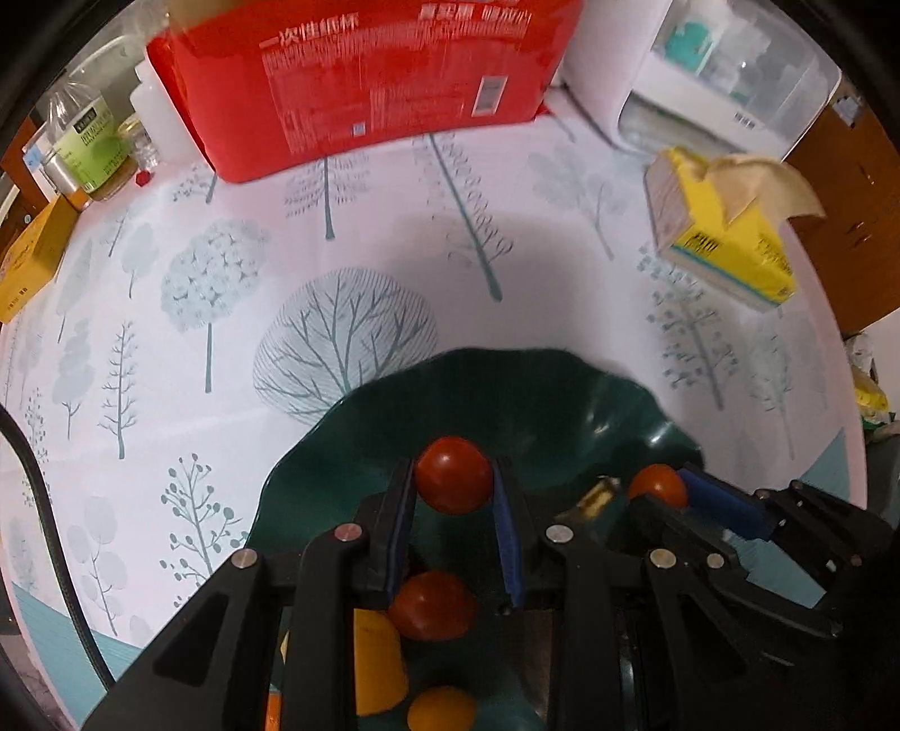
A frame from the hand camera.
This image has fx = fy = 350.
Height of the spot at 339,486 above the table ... 1.7 cm
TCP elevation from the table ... 3.0 cm
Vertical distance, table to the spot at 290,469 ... 2.7 cm
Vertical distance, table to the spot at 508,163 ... 0.0 cm
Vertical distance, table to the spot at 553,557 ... 8.6 cm
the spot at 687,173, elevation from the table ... 5.3 cm
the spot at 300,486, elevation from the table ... 2.4 cm
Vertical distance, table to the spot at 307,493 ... 2.2 cm
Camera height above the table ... 16.4 cm
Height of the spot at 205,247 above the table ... 0.0 cm
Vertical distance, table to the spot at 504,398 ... 1.8 cm
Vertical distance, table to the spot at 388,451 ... 1.6 cm
